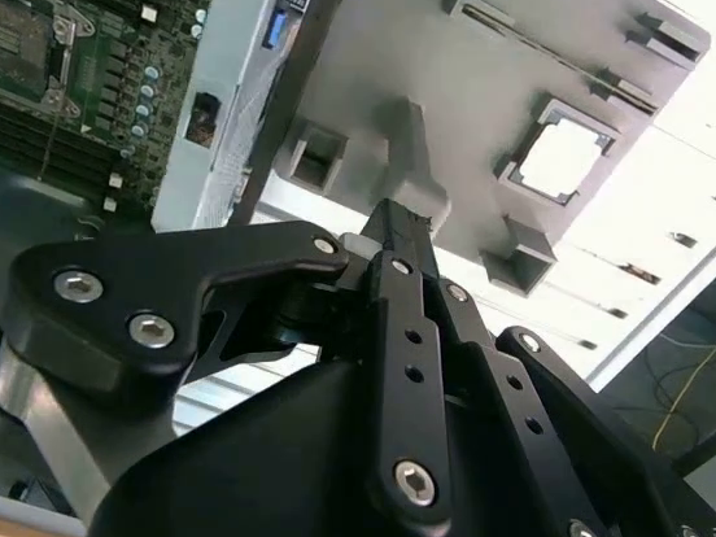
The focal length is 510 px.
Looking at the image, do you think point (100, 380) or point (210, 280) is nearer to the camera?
point (100, 380)

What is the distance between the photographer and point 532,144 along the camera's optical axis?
13.17 inches

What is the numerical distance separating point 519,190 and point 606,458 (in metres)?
0.282

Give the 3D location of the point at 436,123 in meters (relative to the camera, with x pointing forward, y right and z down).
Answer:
(0.343, 0.053, -0.098)

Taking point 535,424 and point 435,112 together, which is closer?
point 535,424

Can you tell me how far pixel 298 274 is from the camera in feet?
0.341

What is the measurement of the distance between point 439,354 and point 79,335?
2.25 inches

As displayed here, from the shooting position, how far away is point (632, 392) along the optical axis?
1.603 meters

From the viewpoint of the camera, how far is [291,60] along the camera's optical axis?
0.314 metres

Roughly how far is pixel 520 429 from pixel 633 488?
0.027 m

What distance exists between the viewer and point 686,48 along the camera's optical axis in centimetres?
29.5

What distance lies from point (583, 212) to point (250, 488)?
1.226 feet

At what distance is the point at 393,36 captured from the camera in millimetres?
315

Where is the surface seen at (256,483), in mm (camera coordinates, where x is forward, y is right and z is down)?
(62, -12, 26)

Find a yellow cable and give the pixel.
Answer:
(681, 396)

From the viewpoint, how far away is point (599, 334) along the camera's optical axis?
44.5cm

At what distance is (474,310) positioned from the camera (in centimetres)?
12.2

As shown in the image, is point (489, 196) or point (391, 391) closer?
point (391, 391)
